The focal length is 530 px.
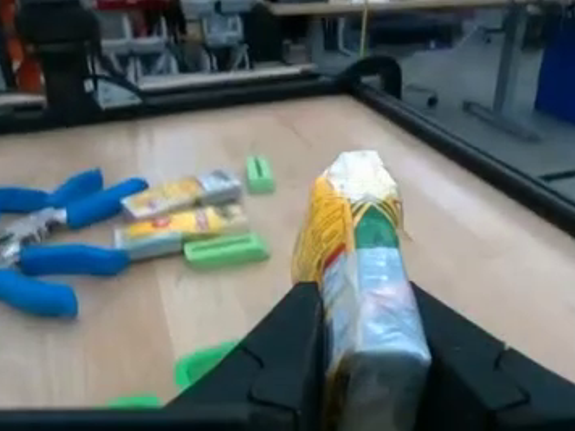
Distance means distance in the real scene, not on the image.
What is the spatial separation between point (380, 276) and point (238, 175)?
0.425 m

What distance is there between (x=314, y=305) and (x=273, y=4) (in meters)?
2.329

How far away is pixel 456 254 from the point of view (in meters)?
0.373

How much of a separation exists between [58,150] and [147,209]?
218mm

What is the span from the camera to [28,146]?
23.11 inches

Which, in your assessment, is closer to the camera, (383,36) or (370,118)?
(370,118)

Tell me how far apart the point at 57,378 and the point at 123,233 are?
124 mm

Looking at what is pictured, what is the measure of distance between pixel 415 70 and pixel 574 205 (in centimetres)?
388.9

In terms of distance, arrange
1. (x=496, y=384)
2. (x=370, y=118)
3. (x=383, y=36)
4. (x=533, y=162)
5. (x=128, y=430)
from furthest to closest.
(x=383, y=36) > (x=533, y=162) > (x=370, y=118) > (x=496, y=384) > (x=128, y=430)

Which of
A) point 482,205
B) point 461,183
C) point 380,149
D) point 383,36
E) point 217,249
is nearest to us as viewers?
point 217,249

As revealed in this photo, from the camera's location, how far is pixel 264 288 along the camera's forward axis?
34.6 centimetres

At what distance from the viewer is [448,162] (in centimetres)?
51.9

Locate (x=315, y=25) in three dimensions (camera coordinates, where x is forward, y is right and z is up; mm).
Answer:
(2486, 137, 907)

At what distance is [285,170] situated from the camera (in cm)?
51.2

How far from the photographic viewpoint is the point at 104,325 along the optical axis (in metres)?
0.318

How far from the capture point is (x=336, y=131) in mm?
604

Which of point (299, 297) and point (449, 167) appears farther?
point (449, 167)

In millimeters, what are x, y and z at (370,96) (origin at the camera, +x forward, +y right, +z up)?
(678, 109, 155)

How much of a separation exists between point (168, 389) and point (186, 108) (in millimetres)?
472

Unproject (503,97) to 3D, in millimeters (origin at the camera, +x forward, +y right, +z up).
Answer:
(3079, 1287, 703)

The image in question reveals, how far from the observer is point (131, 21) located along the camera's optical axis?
85.39 inches

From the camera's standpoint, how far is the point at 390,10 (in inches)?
92.00

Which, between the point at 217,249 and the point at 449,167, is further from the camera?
the point at 449,167
